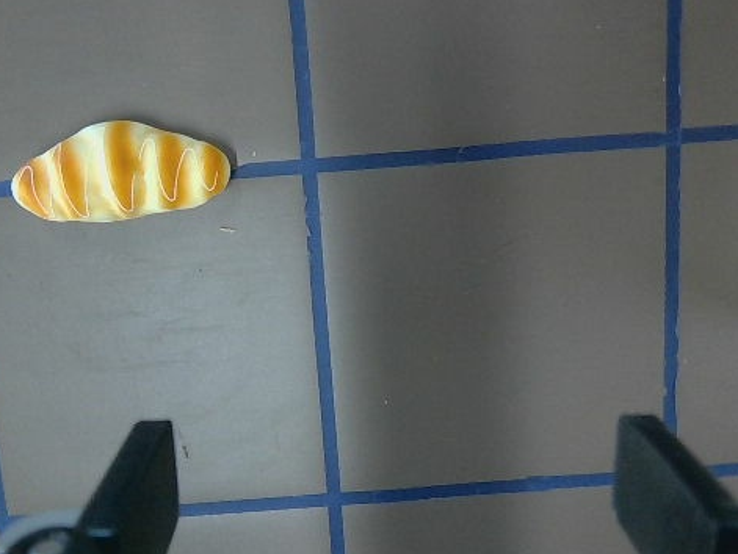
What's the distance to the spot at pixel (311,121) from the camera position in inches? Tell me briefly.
Depth: 19 inches.
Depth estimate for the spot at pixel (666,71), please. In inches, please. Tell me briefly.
Looks like 19 inches.
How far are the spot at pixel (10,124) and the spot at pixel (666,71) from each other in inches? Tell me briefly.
approx 17 inches
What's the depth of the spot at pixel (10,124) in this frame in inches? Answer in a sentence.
It's 18 inches away.
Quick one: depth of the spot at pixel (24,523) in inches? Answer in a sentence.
The depth is 21 inches.
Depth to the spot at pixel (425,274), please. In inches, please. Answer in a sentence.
It's 20 inches away.
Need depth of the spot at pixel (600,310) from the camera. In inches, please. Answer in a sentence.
It's 20 inches away.
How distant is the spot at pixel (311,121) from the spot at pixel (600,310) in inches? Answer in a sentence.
The distance is about 9 inches.
